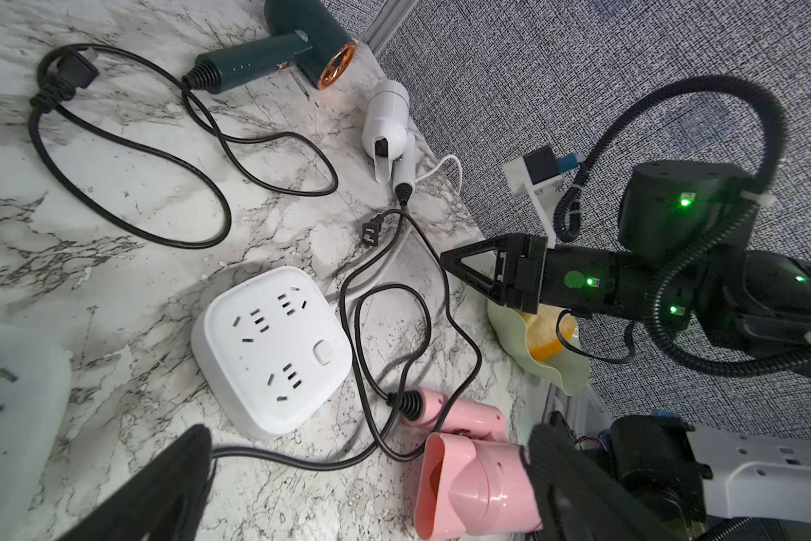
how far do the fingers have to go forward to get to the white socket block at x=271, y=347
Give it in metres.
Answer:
0.105 m forward.
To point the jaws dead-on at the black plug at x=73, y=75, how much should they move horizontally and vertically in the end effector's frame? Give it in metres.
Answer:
Move the gripper 0.198 m left and 0.090 m up.
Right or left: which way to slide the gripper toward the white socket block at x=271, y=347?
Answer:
Left!
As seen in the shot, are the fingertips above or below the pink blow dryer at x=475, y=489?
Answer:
In the shot, the fingertips are above the pink blow dryer at x=475, y=489.
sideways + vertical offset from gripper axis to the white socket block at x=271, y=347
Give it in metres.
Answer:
Shift 0.061 m left and 0.061 m down.
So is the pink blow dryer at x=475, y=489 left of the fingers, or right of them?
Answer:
Going by the photo, right.
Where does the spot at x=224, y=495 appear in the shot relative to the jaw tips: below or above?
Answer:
The spot at x=224, y=495 appears below the jaw tips in the shot.
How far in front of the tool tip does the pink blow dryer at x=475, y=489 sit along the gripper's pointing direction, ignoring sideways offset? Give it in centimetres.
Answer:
Still 8.6 cm.
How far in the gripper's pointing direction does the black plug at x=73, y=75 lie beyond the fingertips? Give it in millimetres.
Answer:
Roughly 188 mm.
